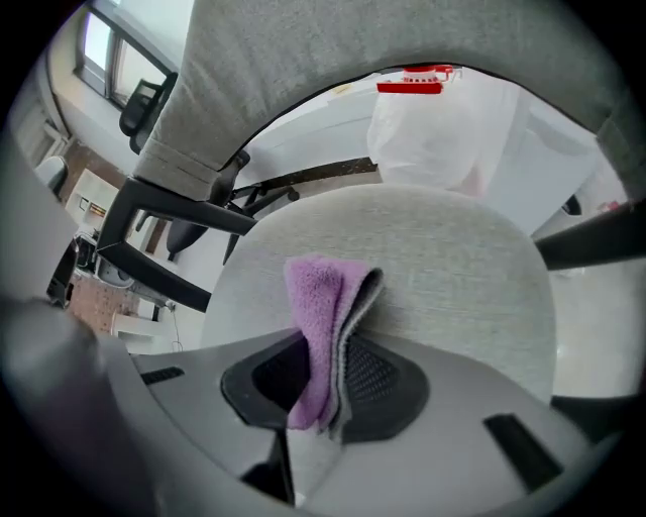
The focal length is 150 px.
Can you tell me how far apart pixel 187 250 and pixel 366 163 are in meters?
2.316

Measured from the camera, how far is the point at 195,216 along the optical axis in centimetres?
19.0

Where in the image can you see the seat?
(454, 263)

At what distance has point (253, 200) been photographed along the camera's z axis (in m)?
0.993

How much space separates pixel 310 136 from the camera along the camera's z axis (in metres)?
0.634

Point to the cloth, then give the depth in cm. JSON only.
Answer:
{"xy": [320, 303], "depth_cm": 9.2}

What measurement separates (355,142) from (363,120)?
0.116 m

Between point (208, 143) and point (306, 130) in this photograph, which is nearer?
point (208, 143)

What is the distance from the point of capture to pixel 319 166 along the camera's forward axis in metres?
0.807

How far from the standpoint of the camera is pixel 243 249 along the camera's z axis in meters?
0.205

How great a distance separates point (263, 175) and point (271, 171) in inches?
3.21

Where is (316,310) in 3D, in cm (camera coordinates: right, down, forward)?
(-0.7, 3.5, 9.2)

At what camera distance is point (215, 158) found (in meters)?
0.169

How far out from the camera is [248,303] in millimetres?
164

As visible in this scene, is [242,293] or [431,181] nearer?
[242,293]

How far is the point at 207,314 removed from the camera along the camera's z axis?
0.642ft

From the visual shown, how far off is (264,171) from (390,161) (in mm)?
905

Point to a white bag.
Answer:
(454, 130)

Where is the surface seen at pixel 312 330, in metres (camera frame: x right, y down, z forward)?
(-0.010, 0.049, 0.091)

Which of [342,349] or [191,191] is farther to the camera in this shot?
[191,191]
